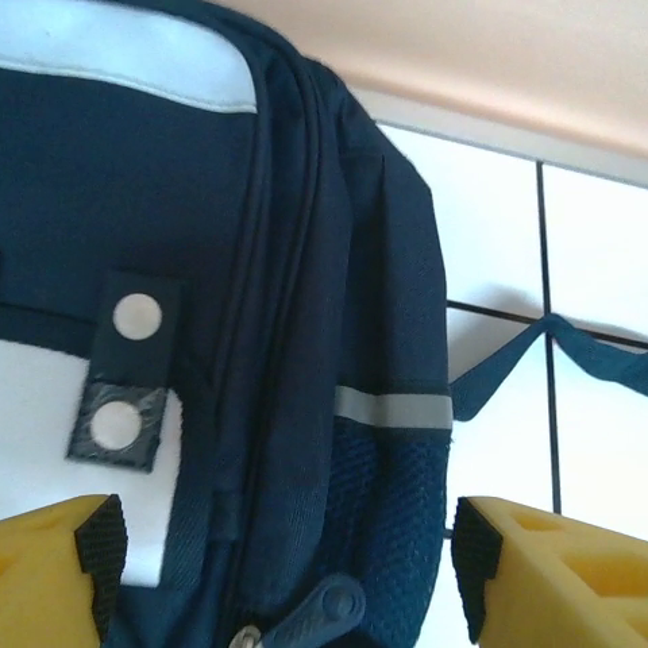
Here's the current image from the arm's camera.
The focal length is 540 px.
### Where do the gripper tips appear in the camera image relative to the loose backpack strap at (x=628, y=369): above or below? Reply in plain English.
In the camera image, the gripper tips are below the loose backpack strap at (x=628, y=369).

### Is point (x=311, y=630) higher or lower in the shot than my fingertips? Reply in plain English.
Point (x=311, y=630) is lower in the shot.

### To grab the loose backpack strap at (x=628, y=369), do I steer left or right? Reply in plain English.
Right, that's it.

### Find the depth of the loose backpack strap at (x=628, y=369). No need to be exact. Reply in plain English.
About 0.23 metres from the camera.

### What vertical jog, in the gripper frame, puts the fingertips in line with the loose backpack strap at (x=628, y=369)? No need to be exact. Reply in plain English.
You'd move 0.05 metres down.

